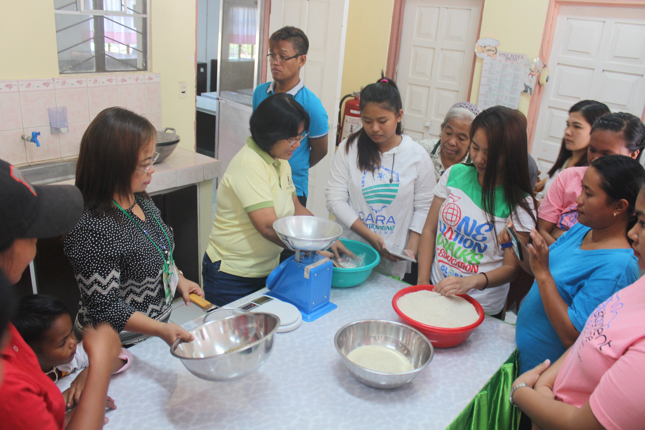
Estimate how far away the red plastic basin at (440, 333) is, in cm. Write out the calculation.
Endpoints: (396, 313), (484, 313)
Physical size ≈ 28.5 cm
Apparent size = 484 - 396 = 88 px
Focal length ≈ 460 px
Depth = focal length · physical size / apparent size = 460 · 28.5 / 88 = 149.0 cm
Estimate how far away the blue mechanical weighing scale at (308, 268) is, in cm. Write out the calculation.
Endpoints: (305, 215), (305, 320)
Physical size ≈ 37.7 cm
Apparent size = 320 - 215 = 105 px
Depth = focal length · physical size / apparent size = 460 · 37.7 / 105 = 165.2 cm
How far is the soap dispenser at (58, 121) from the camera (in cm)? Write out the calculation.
Endpoints: (56, 107), (59, 133)
Physical size ≈ 16.6 cm
Apparent size = √((59 - 56)² + (133 - 107)²) = 26 px
Depth = focal length · physical size / apparent size = 460 · 16.6 / 26 = 293.7 cm
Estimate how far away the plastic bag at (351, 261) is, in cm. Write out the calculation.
Endpoints: (337, 261), (365, 258)
Physical size ≈ 12.1 cm
Apparent size = √((365 - 337)² + (261 - 258)²) = 28 px
Depth = focal length · physical size / apparent size = 460 · 12.1 / 28 = 198.8 cm
